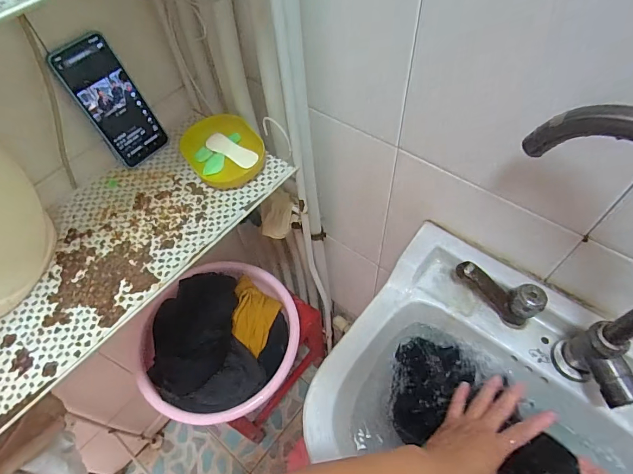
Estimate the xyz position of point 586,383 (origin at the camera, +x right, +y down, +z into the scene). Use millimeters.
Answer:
(343, 187, 496)

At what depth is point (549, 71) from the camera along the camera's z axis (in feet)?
1.33

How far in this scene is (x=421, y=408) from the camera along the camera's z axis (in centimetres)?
52.8

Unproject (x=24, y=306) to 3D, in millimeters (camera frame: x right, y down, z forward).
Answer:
(-358, 86, 471)

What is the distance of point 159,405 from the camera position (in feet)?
2.42

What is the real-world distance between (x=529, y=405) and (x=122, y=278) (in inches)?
21.18

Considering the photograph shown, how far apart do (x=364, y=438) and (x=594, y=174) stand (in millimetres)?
411

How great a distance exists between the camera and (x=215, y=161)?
595mm

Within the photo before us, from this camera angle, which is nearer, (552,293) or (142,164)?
(552,293)

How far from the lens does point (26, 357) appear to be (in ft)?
1.42

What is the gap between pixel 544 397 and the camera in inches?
20.73

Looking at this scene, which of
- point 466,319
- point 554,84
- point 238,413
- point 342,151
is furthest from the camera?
point 238,413

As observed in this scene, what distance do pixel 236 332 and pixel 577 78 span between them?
684mm

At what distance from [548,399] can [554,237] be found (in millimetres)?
229

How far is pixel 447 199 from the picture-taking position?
57.0 cm

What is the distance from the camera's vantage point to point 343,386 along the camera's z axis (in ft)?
1.68

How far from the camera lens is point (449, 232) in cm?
60.4

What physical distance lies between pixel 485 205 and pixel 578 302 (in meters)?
0.19

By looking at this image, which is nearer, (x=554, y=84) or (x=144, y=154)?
(x=554, y=84)

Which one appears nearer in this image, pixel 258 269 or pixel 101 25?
pixel 101 25

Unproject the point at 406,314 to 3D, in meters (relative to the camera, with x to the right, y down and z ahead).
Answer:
(0.138, 0.118, 0.592)

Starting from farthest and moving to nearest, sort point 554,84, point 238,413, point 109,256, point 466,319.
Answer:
point 238,413
point 466,319
point 109,256
point 554,84

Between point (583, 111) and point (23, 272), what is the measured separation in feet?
2.00
